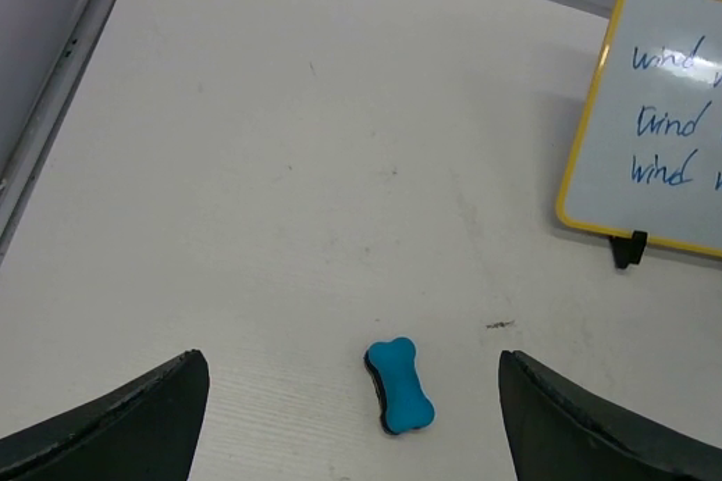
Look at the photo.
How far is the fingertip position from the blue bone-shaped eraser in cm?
27.4
